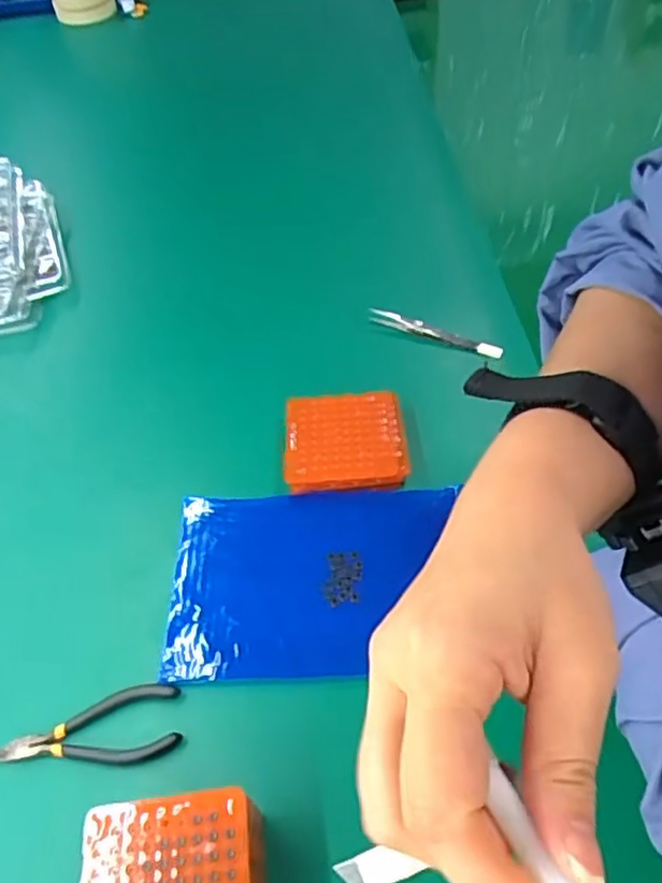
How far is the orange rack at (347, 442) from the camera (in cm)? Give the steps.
Edge pixels: (284, 442), (407, 442)
Real span ≈ 10.1 cm
Span in pixels = 407 - 284 = 123 px
Focal length ≈ 680 px
Depth = focal length × real span / span in pixels = 680 × 10.1 / 123 = 55.8 cm
